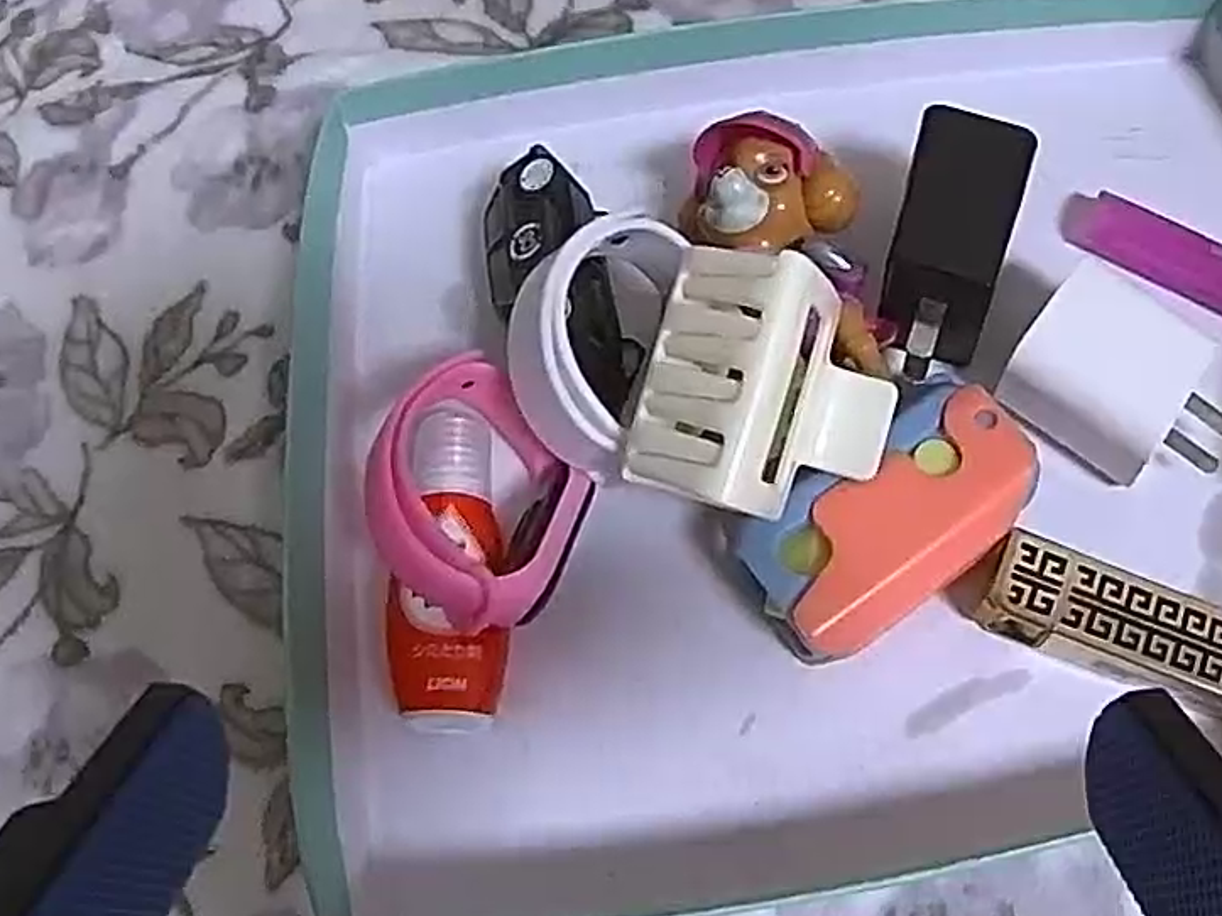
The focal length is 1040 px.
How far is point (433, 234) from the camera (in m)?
0.296
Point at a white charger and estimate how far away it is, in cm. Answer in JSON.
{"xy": [1109, 364], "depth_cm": 22.6}
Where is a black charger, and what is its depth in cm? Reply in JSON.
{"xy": [950, 213], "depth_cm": 23.4}
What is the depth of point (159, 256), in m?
0.308
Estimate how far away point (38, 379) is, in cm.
28.9
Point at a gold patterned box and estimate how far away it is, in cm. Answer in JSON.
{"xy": [1150, 626], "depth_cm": 20.6}
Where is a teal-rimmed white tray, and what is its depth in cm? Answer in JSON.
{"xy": [321, 546], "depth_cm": 23.7}
